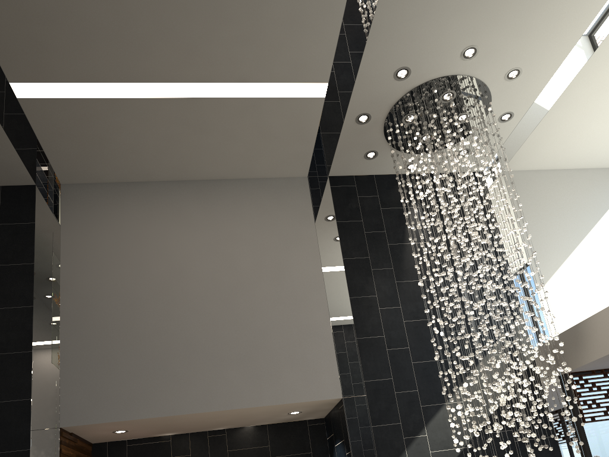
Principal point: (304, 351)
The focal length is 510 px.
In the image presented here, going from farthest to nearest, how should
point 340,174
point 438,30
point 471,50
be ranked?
point 340,174, point 471,50, point 438,30

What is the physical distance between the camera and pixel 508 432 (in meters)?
6.33

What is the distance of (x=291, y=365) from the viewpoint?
6219 millimetres

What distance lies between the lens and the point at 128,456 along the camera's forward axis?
22.5 feet

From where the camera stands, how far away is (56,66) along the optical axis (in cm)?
493

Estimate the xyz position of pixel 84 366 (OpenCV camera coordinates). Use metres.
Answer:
(-2.52, 0.17, 5.88)

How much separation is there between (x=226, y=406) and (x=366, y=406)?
1.66m

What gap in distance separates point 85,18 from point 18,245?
2.83 m

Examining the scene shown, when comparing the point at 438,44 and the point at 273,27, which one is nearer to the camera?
the point at 273,27

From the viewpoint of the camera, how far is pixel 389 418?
6.18 m

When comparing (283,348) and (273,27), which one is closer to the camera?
(273,27)

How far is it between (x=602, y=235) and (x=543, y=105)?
2.23 m

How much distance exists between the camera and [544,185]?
24.9 feet

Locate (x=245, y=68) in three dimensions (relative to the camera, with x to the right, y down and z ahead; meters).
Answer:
(-0.60, -2.89, 5.23)

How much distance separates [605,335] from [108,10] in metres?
6.01

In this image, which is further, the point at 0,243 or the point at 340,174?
the point at 340,174

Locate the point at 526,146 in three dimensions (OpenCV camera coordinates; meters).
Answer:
(3.06, -2.84, 7.09)

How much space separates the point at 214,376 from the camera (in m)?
6.05

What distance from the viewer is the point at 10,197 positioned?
6.40 meters

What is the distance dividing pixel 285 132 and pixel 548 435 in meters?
4.94

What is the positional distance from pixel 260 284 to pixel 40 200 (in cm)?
296

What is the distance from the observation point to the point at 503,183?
24.6ft

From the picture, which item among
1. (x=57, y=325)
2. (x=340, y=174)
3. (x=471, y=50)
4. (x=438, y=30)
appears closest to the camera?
(x=438, y=30)
